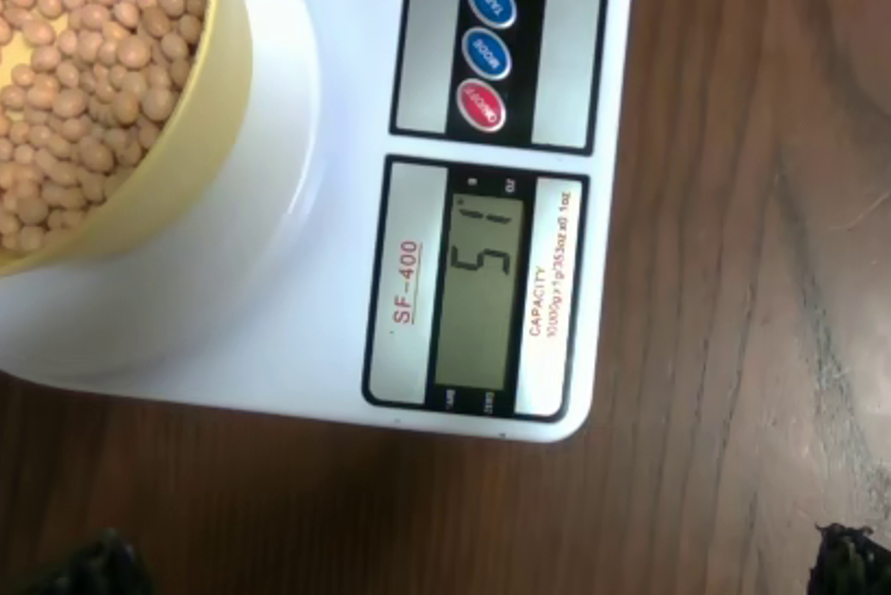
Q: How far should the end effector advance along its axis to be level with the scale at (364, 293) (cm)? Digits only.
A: 10.8
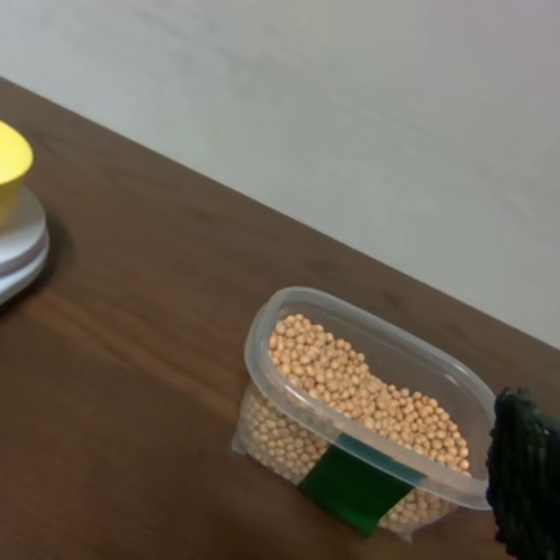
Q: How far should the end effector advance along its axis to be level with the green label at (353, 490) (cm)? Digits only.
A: 12.5
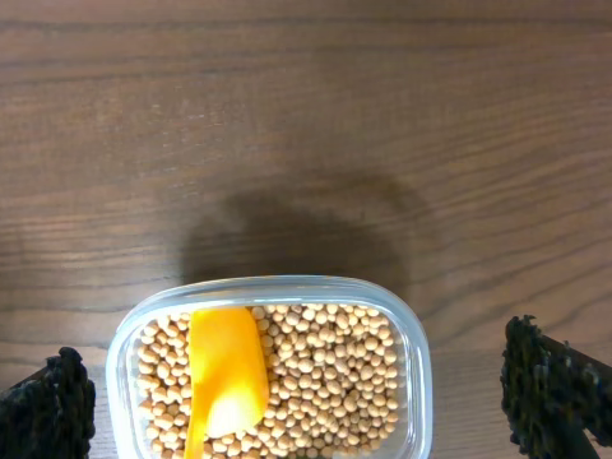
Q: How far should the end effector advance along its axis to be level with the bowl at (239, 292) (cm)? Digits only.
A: 9.8
